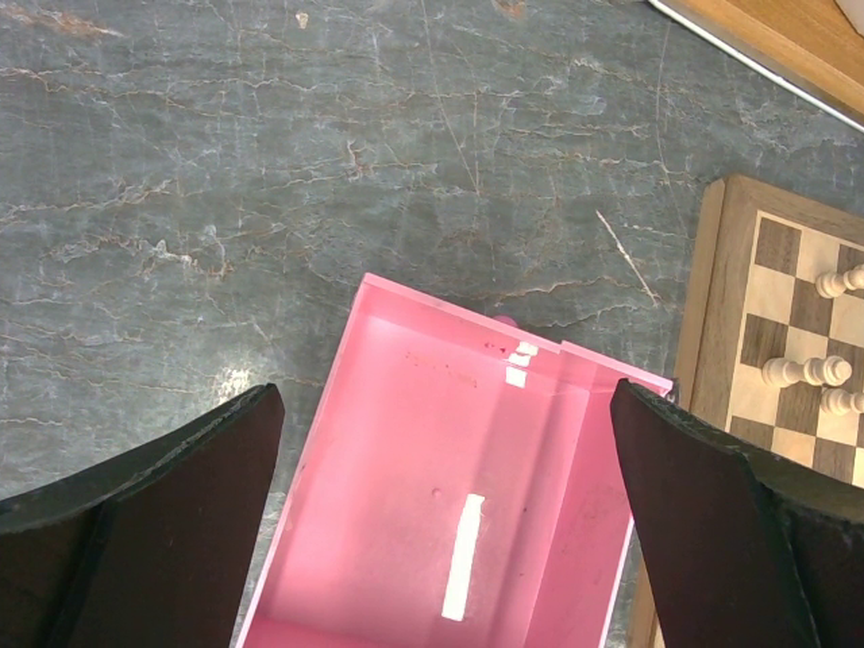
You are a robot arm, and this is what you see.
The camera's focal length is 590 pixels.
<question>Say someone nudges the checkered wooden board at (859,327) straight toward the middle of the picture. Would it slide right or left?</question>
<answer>left</answer>
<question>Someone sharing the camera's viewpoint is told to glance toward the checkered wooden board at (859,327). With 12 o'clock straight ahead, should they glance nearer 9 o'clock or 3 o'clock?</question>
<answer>3 o'clock</answer>
